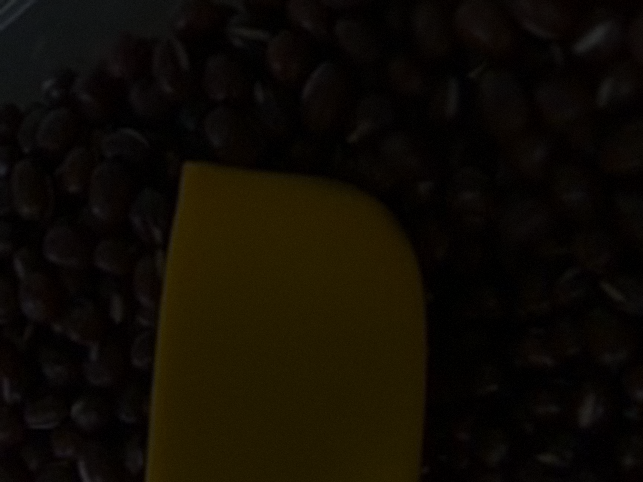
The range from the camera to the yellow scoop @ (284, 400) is 10.2cm.
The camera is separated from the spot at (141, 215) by 12.1cm.
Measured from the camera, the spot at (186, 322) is 10.1cm away.
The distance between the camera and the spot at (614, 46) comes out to 10.5cm.
